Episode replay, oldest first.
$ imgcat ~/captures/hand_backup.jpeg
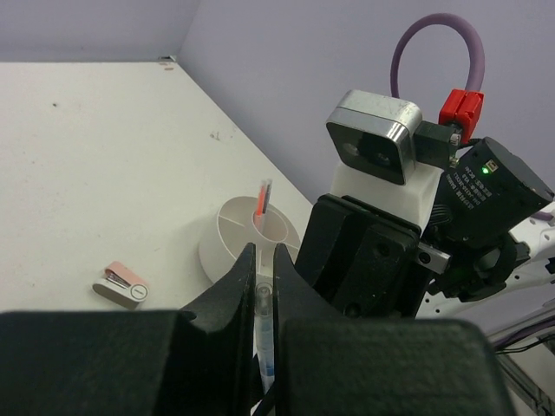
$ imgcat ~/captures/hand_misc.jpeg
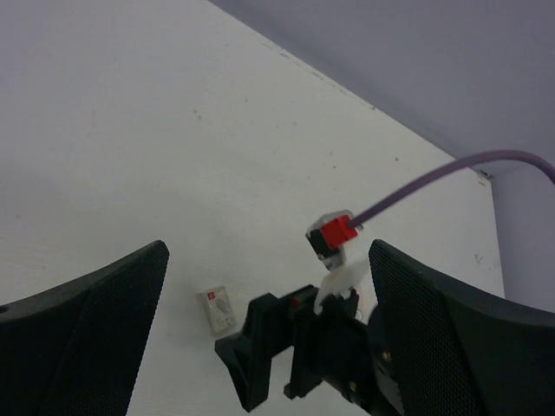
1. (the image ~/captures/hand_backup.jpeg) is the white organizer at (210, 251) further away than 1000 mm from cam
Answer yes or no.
no
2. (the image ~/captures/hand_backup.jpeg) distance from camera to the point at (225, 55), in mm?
847 mm
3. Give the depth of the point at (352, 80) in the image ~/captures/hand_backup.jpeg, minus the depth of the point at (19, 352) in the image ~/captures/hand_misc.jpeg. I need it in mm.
646 mm
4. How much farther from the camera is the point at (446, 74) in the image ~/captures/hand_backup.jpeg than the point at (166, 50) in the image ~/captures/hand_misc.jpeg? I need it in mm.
102 mm
